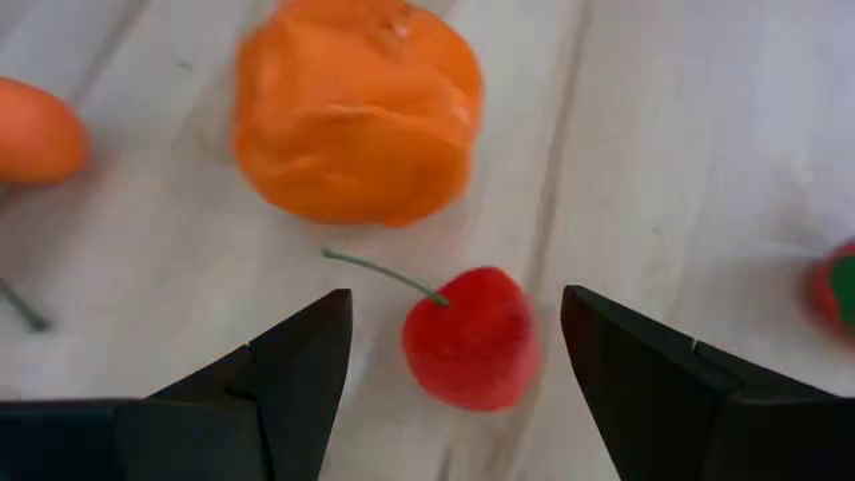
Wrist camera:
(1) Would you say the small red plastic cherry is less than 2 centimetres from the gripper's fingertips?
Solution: Yes
